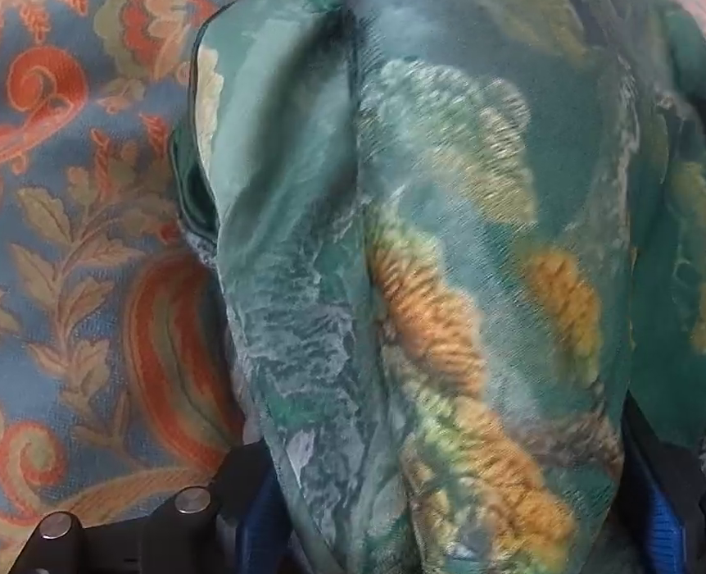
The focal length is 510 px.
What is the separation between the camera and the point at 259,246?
8.4cm

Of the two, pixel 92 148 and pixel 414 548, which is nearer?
pixel 414 548

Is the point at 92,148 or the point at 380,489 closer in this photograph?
the point at 380,489

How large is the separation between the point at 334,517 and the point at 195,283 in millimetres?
71

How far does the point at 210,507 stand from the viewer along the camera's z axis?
0.077 metres

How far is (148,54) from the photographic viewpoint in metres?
0.144

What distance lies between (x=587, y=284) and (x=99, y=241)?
11.2 cm

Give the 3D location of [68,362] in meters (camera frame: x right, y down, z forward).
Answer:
(-0.068, 0.018, 0.103)

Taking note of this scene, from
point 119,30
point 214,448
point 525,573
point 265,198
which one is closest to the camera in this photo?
point 525,573

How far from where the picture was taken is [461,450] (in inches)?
2.66

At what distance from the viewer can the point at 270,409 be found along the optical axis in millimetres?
80

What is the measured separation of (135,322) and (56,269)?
26 millimetres

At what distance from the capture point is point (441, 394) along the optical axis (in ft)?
0.228

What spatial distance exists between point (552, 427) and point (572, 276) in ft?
0.075

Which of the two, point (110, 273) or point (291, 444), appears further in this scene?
point (110, 273)

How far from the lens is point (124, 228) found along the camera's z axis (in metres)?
0.121

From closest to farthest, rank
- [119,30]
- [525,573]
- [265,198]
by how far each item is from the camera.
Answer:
[525,573] → [265,198] → [119,30]

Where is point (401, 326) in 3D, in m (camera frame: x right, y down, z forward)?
(0.007, 0.006, 0.073)

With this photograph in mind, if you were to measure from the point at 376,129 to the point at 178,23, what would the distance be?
4.60 inches

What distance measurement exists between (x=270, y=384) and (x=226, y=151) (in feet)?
0.132

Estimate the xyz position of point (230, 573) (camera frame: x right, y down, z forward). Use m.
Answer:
(-0.021, 0.045, 0.069)

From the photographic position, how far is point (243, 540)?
0.237ft

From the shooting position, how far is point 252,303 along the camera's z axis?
0.083 metres
